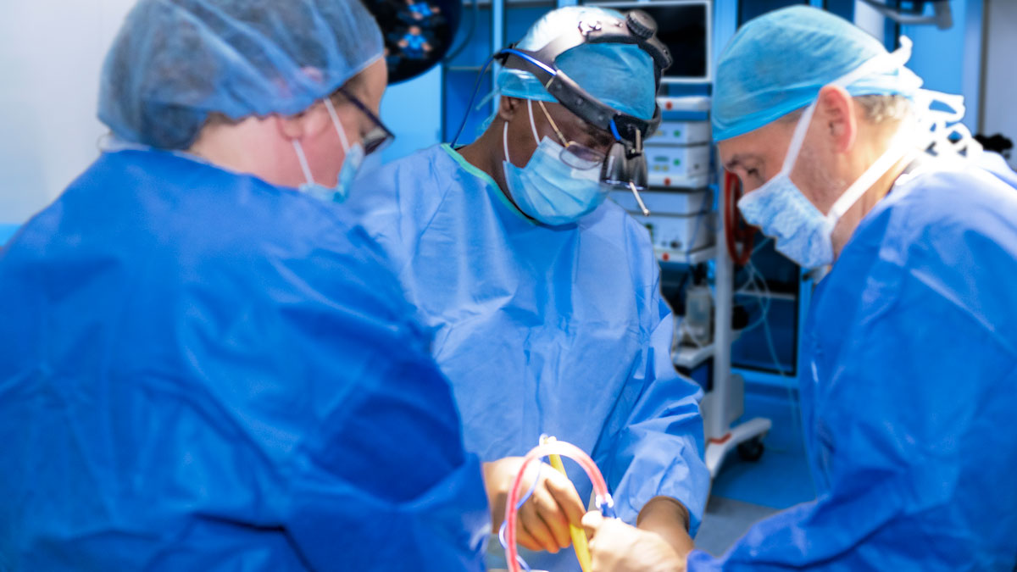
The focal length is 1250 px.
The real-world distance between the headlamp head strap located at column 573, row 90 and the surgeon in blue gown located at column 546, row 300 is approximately 0.28 m.
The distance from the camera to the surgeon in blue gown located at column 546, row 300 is 1.65 m.
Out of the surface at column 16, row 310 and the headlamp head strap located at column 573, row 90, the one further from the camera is the headlamp head strap located at column 573, row 90.
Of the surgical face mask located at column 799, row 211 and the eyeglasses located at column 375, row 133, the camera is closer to the eyeglasses.
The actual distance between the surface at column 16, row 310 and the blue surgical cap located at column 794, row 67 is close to 0.90 m.
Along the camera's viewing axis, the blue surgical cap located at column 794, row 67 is 1.47 m out.
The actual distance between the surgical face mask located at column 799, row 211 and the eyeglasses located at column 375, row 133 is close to 0.54 m.
